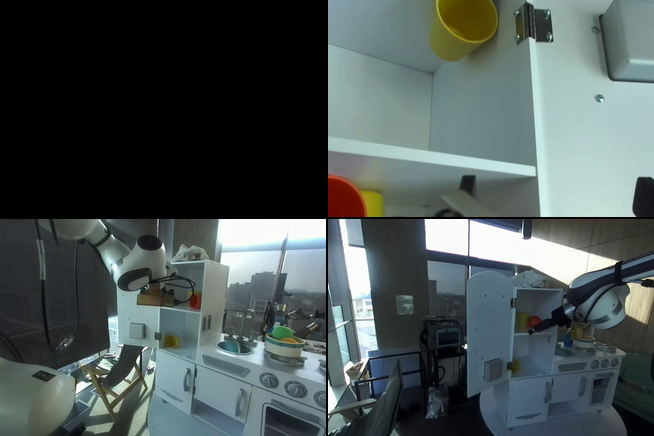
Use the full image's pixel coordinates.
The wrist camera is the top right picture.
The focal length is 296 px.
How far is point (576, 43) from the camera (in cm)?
32.7
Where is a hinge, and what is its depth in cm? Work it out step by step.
Position in the image: (533, 24)
Edges: (515, 24), (550, 21)
Apparent span = √((550 - 515)² + (24 - 21)²) = 35 px
Actual span ≈ 3.9 cm
Distance = focal length · actual span / apparent span = 296 · 3.9 / 35 = 33.0 cm
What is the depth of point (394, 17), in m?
0.407
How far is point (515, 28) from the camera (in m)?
0.335
